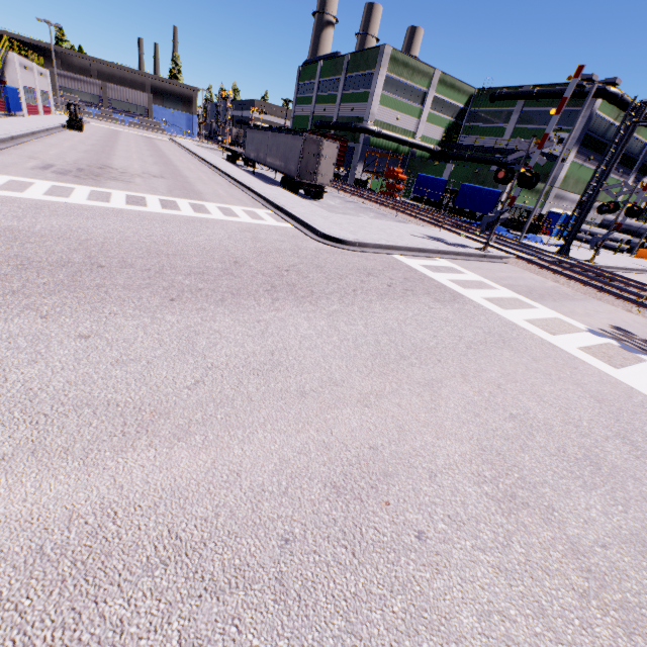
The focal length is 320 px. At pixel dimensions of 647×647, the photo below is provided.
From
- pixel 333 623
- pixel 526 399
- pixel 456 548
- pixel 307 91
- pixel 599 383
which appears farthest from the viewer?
pixel 307 91

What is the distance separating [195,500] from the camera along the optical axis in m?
2.66

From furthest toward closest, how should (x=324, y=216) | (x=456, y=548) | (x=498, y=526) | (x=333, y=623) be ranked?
(x=324, y=216)
(x=498, y=526)
(x=456, y=548)
(x=333, y=623)

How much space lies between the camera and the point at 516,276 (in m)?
13.6

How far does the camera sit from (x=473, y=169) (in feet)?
120

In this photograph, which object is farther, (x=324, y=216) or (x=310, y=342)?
(x=324, y=216)

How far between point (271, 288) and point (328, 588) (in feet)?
17.9

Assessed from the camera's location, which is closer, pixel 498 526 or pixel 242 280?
pixel 498 526

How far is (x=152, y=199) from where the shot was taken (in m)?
12.0

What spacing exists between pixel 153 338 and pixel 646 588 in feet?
19.1

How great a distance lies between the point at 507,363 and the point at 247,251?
6827 mm

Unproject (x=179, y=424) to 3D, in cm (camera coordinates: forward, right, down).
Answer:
(331, -147, 103)

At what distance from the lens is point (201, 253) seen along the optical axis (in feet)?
26.2

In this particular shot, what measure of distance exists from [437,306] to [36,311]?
7758 mm

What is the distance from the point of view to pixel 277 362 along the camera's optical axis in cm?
461

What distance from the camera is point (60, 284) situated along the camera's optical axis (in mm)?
5246

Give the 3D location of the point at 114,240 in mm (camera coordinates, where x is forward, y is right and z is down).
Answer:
(7527, -4857, -1941)

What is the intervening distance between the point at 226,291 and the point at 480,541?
5417 millimetres

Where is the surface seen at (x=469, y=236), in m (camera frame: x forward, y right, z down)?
(20.56, 9.29, -5.56)

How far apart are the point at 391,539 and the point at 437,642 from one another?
26.2 inches

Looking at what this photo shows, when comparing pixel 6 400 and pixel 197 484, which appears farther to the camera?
pixel 6 400

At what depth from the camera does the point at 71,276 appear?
5.56 meters

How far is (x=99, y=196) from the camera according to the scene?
35.3 ft
